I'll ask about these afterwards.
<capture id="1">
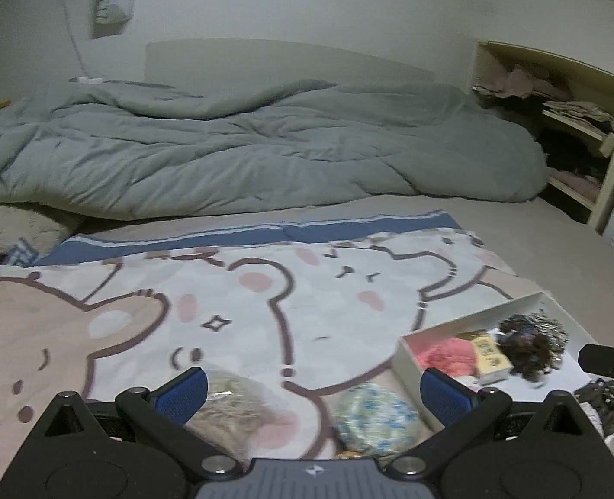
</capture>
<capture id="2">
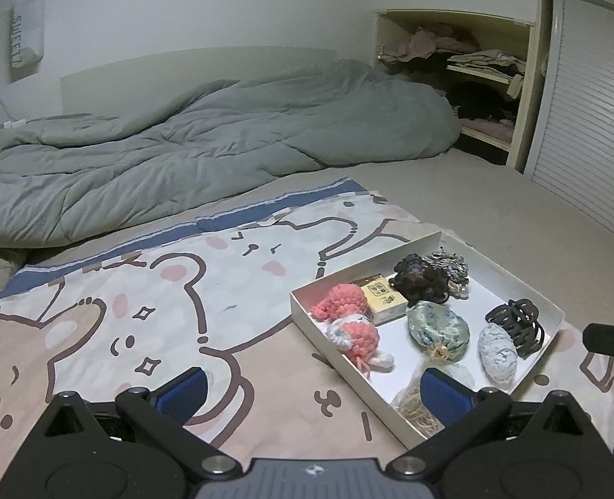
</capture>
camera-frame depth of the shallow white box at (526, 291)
~41.5 centimetres
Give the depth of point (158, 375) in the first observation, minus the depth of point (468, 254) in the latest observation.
-19.2 centimetres
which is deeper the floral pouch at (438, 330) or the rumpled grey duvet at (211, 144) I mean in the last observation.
the rumpled grey duvet
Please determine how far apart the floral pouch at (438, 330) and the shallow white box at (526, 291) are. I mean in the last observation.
~19.8 centimetres
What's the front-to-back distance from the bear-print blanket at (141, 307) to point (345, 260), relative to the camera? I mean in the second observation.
~10.3 centimetres
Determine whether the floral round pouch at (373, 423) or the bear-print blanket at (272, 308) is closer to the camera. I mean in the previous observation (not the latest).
the floral round pouch
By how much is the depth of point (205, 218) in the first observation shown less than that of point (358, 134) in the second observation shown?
31.9 centimetres
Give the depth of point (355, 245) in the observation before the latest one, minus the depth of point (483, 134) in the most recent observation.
-55.5 centimetres
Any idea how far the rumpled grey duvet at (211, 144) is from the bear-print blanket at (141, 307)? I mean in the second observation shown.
~53.7 centimetres
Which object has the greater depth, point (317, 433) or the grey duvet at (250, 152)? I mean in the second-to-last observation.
the grey duvet at (250, 152)
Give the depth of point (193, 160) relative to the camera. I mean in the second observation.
~75.7 centimetres
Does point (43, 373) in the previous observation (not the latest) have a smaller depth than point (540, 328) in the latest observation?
yes
